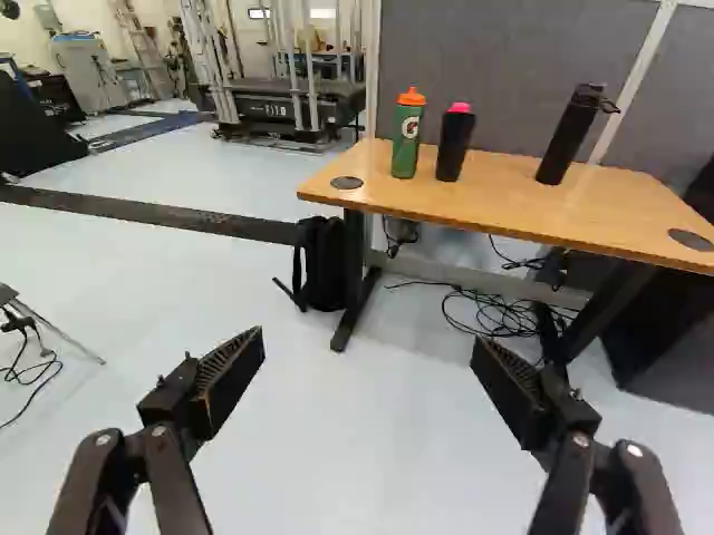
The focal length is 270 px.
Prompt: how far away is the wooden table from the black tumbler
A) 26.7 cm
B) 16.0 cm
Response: A)

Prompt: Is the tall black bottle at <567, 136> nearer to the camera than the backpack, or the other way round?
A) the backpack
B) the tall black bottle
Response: B)

